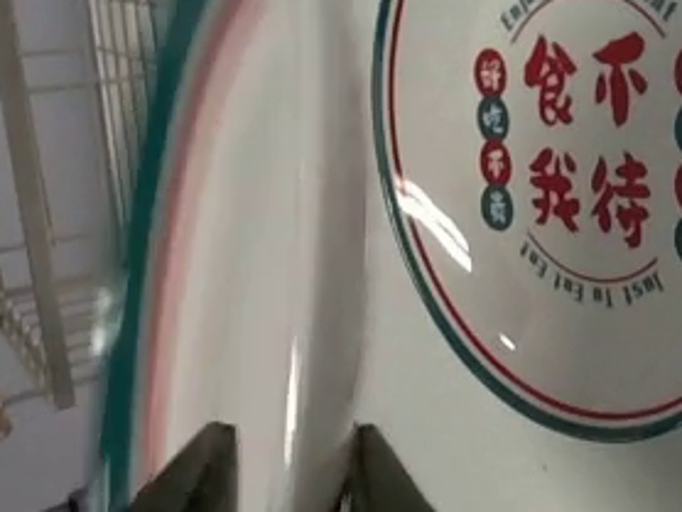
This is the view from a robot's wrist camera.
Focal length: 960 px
What's the distance from my viewpoint to point (x=479, y=496)? No need to be exact. Answer in a sentence. The depth is 44cm.
Would point (x=60, y=89) be more than 40cm from the camera in this shot? Write 1 for yes and 0 for no. 1
Please identify which of point (x=482, y=84) and point (x=62, y=491) is nearest the camera. Tell me briefly. Going with point (x=482, y=84).
What distance is point (x=516, y=405) from the camera at? No need to be exact. Answer in a sentence. Its depth is about 35cm.
